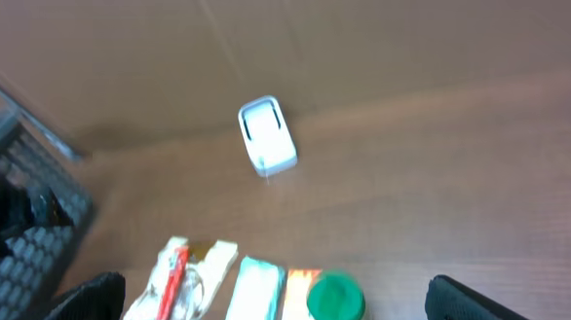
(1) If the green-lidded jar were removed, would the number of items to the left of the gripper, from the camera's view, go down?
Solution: No
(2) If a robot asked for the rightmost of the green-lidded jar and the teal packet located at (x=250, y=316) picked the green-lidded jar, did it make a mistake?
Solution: No
